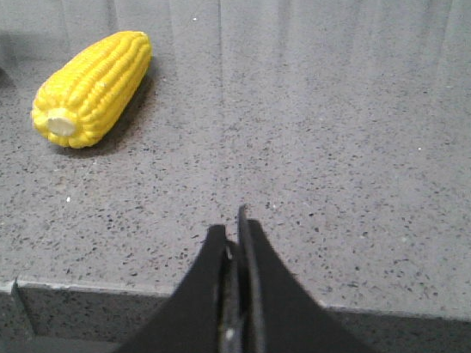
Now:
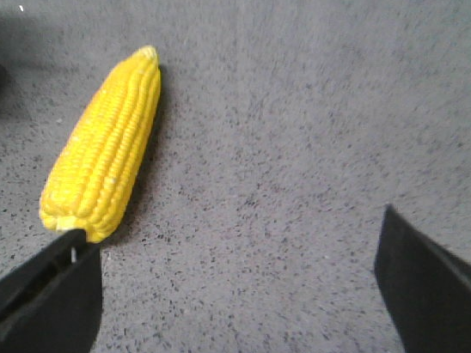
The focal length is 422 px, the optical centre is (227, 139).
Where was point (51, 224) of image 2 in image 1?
[41, 122]
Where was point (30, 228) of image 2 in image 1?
[19, 147]
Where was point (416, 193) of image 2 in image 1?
[388, 119]
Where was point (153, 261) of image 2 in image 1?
[138, 164]
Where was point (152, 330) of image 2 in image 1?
[135, 204]
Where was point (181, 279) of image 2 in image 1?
[165, 173]
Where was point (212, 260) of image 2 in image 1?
[196, 162]
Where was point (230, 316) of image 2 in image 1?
[213, 194]
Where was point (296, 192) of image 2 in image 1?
[276, 122]
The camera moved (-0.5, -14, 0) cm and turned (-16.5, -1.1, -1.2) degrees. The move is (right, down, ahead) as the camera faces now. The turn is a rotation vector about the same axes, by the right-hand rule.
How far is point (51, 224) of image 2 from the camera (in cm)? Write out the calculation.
In image 1: (41, 122)
Lens distortion: small
Corrected for the turn = (41, 122) rotated by (16.5, 1.1, 1.2) degrees = (42, -8)
Shift in y = -8 - 224 = -232 px
Pixels from centre = -8 - 139 = -147 px
Depth = (focal length · move down - pixels from centre · move ahead) / shift = (422 · (-14) - (-147) · 0) / (-232) = (-5908 - 0) / (-232) = -5908 / (-232) = 25.5 cm
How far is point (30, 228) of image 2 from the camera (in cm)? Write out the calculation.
In image 1: (19, 147)
Lens distortion: small
Corrected for the turn = (19, 147) rotated by (16.5, 1.1, 1.2) degrees = (22, 19)
Shift in y = 19 - 228 = -209 px
Pixels from centre = 19 - 139 = -120 px
Depth = (focal length · move down - pixels from centre · move ahead) / shift = (422 · (-14) - (-120) · 0) / (-209) = (-5908 - 0) / (-209) = -5908 / (-209) = 28.3 cm
